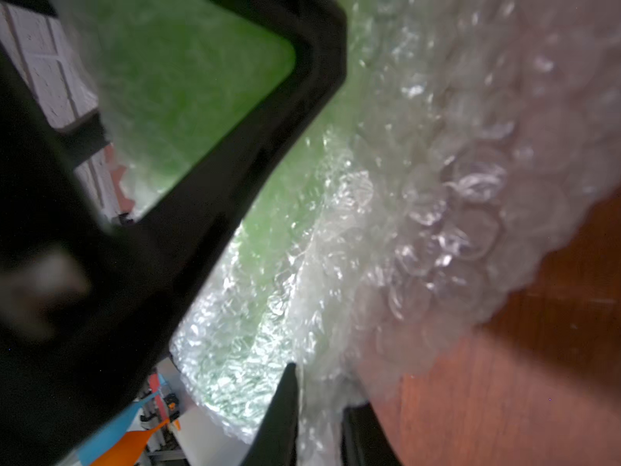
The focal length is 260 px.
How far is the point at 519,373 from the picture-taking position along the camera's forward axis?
0.091 meters

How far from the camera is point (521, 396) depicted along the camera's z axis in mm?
93

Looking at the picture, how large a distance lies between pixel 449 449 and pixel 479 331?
0.066 metres

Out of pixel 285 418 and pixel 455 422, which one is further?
pixel 455 422

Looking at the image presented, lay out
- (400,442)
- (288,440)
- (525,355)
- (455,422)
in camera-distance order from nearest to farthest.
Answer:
(288,440) < (525,355) < (455,422) < (400,442)

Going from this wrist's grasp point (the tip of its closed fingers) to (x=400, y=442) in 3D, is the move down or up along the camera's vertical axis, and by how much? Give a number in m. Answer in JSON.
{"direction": "down", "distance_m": 0.057}

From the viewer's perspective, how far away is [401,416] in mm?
136

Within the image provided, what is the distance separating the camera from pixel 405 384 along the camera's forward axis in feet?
0.423

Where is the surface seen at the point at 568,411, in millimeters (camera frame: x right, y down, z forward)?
(86, 56, 84)

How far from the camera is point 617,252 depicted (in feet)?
0.217

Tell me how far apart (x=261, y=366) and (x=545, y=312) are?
0.106 metres

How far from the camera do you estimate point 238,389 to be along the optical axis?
118mm

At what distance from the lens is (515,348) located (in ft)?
0.295

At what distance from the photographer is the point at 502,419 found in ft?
0.328

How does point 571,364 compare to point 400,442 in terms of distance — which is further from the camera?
point 400,442

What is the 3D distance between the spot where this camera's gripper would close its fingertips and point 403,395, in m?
0.062

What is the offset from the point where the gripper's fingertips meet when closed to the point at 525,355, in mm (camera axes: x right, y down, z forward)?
(70, -9, -7)

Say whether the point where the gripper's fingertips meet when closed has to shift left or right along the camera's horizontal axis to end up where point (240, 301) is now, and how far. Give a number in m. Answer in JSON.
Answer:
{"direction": "left", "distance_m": 0.034}

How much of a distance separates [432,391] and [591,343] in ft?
0.209

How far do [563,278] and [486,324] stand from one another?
1.12 inches

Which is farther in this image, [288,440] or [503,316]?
[503,316]

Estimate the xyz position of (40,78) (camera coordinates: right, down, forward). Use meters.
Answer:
(-0.471, -0.252, 0.474)

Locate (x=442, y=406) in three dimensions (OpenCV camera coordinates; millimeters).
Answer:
(61, 74, 118)

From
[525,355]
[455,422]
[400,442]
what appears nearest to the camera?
[525,355]

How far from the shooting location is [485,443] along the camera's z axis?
0.108 meters

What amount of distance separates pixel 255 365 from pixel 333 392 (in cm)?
4.6
